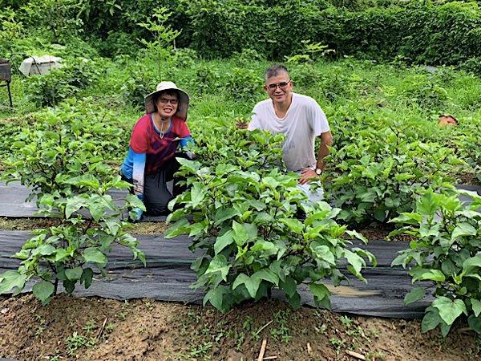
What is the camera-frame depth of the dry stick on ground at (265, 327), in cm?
260.7
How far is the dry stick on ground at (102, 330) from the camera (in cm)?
276.7
